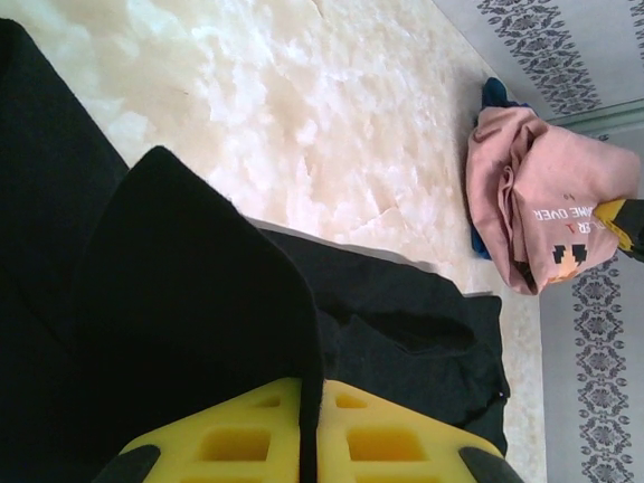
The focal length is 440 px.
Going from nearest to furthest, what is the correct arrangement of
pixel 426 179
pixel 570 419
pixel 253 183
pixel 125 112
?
pixel 125 112
pixel 253 183
pixel 426 179
pixel 570 419

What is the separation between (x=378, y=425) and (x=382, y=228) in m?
0.316

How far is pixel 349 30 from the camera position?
1.192 feet

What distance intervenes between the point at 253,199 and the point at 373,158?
14.7 cm

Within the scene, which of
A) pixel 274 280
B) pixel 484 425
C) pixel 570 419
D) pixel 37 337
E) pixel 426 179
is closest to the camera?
pixel 274 280

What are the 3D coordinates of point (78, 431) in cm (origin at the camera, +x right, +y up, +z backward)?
(-9.8, -7.7, -17.3)

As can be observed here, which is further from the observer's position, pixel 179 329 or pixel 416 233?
pixel 416 233

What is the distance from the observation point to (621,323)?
74.0 cm

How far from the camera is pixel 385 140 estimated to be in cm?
39.5

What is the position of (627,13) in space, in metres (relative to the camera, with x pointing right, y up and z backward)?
(0.362, 0.269, -0.528)

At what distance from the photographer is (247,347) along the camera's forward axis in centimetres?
10.4

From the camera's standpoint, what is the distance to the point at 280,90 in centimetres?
29.4

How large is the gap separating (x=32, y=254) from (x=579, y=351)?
84.5cm

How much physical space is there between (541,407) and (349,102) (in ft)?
2.038

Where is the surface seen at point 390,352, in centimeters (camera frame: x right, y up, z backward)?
(5.6, -9.0, -35.9)

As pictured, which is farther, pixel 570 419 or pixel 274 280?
pixel 570 419

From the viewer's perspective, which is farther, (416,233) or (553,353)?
(553,353)

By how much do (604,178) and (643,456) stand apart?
463 millimetres

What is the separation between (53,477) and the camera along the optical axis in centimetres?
16.6

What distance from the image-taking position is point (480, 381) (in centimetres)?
50.2

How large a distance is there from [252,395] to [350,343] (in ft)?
0.816

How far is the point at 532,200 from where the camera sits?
51.6 cm

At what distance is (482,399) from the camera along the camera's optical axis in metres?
0.505
